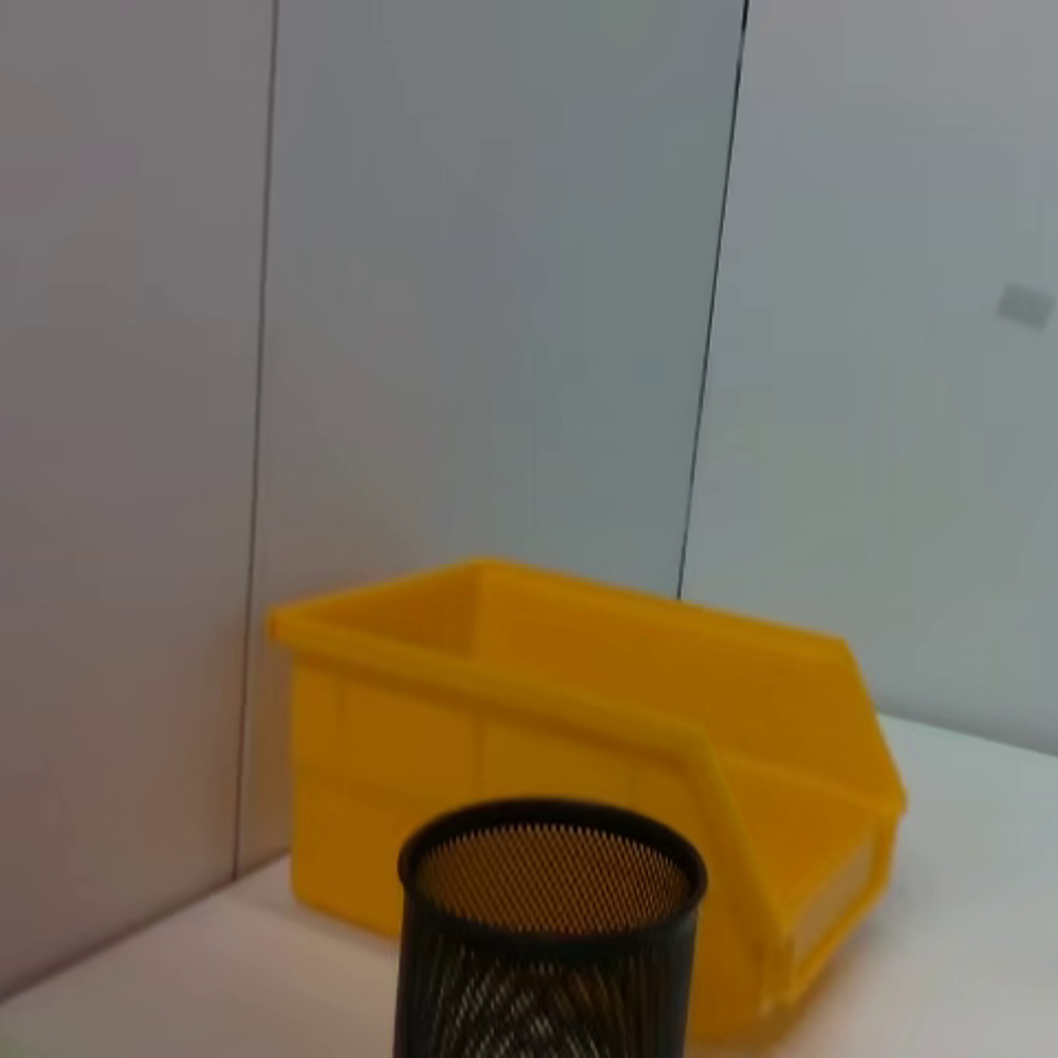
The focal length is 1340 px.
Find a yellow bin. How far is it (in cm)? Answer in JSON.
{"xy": [479, 682], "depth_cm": 46.3}
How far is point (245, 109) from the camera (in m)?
0.48
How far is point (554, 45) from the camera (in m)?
0.65
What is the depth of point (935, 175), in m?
0.80
